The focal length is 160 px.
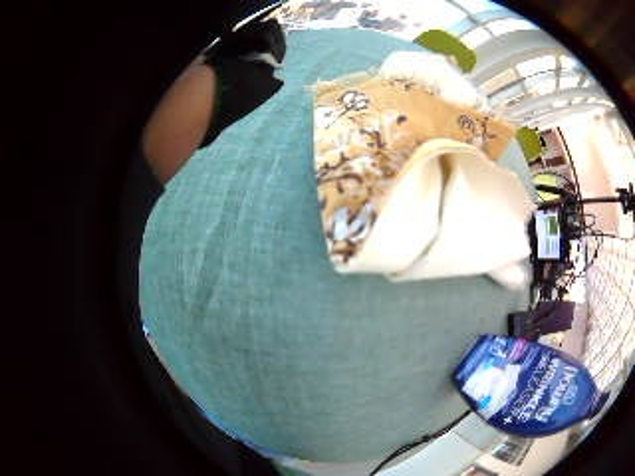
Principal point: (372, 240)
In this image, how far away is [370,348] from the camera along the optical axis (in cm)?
10.4

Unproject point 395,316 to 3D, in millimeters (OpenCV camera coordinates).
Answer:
(18, 59, 115)

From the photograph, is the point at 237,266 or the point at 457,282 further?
the point at 457,282

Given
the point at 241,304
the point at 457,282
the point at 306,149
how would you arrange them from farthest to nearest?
the point at 457,282 > the point at 306,149 > the point at 241,304

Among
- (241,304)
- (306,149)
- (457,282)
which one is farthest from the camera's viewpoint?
(457,282)

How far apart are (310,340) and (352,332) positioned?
2.9 centimetres

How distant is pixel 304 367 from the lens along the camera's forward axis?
8.1 cm

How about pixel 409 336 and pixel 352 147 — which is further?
pixel 409 336

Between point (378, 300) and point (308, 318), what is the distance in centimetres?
5.0

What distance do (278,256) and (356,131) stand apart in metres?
0.085

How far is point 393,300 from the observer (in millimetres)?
116

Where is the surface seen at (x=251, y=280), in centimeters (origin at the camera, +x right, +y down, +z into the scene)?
(-7.1, 2.4, 7.6)

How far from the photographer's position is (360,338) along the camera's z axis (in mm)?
103

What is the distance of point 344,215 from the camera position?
0.256ft

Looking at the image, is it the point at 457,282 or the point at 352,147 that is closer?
the point at 352,147

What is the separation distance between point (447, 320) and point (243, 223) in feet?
0.599

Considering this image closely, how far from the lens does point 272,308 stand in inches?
3.14

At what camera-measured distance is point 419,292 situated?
0.124 m

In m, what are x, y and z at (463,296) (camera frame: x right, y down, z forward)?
(0.093, 0.058, 0.143)

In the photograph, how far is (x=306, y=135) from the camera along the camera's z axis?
0.099 meters

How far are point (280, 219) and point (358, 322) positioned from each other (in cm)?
8.5

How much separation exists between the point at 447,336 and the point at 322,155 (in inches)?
7.17

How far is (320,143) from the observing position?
0.080 m
